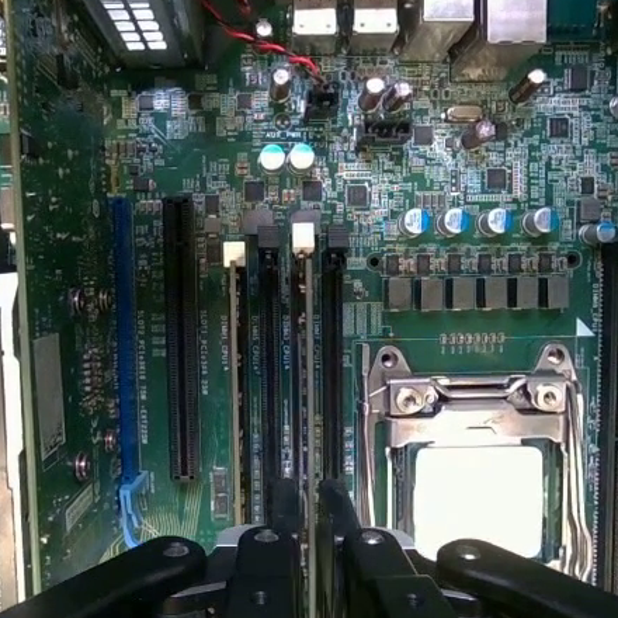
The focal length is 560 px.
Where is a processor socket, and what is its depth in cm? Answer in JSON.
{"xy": [475, 462], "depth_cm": 17.9}
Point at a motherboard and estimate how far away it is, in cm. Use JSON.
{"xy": [72, 194], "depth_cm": 13.6}
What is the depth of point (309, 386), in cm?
17.6
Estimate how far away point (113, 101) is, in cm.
17.8
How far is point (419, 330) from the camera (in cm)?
18.3
